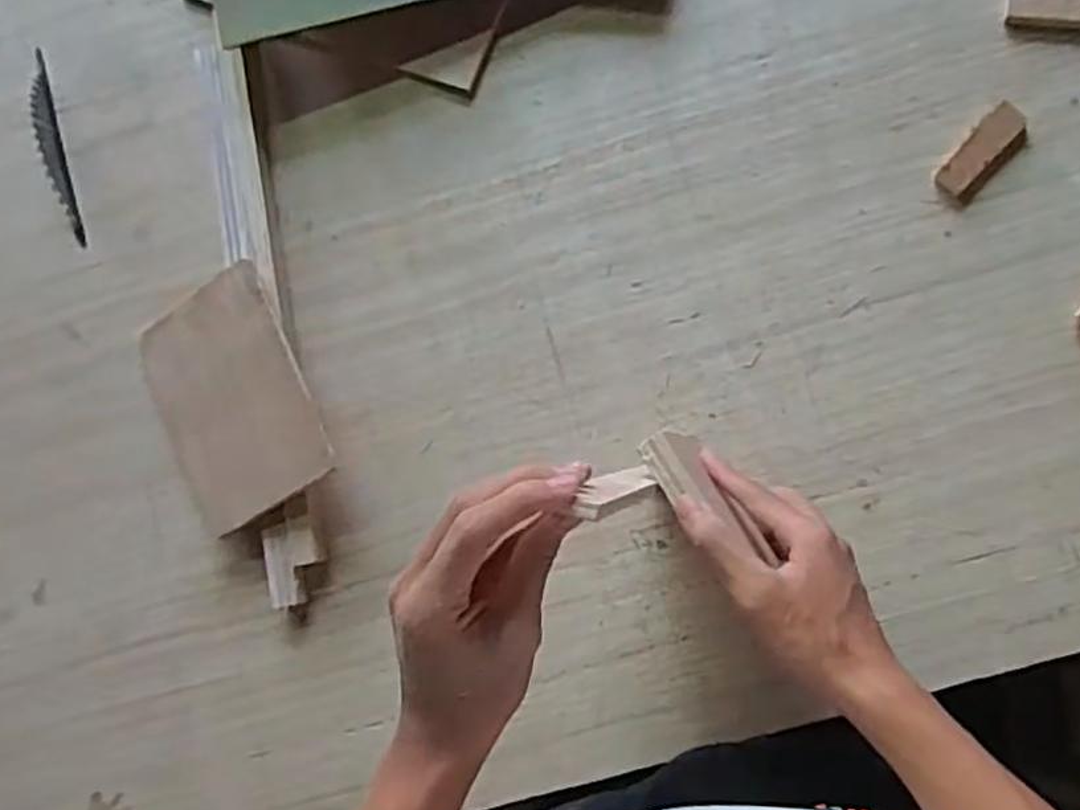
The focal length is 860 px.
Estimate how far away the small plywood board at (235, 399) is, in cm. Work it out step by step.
Edge pixels: (186, 298), (278, 508)
True span ≈ 15.5 cm
Apparent span = √((278 − 186)² + (508 − 298)²) = 229 px
Distance from the camera = focal length × true span ÷ apparent span = 860 × 15.5 ÷ 229 = 58.2 cm
